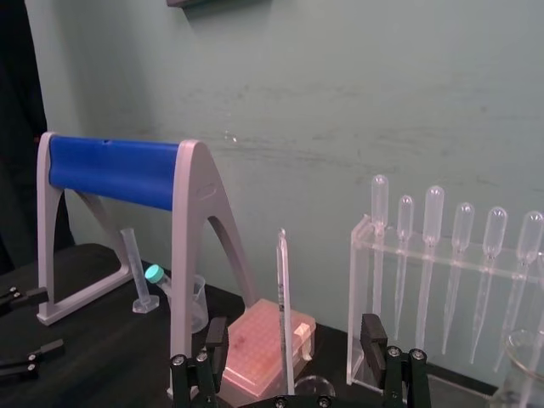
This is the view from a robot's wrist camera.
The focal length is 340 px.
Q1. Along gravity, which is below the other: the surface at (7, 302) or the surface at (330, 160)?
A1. The surface at (7, 302)

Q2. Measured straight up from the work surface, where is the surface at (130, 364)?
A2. 0.0cm

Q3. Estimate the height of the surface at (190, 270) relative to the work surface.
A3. 15.2cm

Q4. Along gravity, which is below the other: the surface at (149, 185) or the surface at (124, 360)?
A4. The surface at (124, 360)

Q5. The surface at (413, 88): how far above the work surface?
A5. 29.8cm

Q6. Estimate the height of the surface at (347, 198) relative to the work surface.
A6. 9.0cm

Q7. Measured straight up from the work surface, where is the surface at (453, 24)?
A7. 38.5cm

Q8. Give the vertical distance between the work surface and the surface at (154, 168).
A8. 24.8cm

